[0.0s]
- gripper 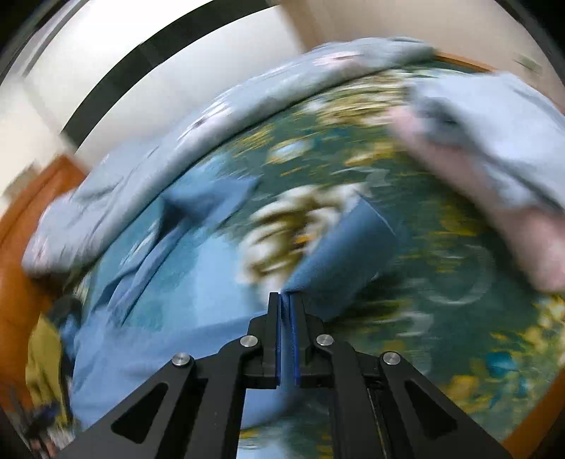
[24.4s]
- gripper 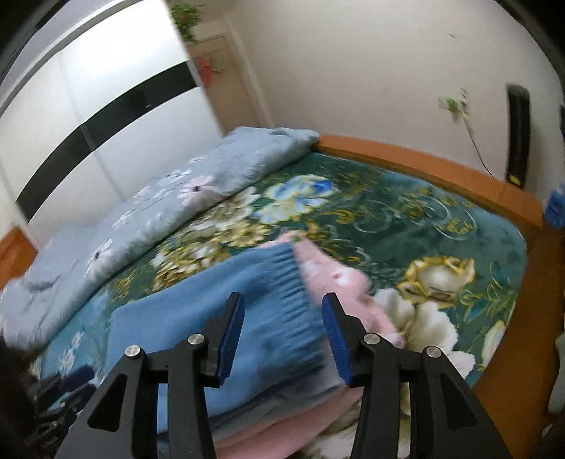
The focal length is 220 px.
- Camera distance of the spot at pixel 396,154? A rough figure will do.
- about 19 inches
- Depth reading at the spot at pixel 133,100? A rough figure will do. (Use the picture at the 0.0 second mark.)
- about 45 inches
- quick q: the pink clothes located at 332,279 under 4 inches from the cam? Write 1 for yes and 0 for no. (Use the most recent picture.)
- 0
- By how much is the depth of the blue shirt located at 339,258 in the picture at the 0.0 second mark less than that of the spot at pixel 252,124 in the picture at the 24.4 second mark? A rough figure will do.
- 120 inches
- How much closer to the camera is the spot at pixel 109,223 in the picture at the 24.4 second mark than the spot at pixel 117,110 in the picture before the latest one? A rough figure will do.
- 10 inches
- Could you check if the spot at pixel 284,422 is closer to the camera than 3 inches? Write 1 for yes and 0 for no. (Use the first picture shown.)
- 0
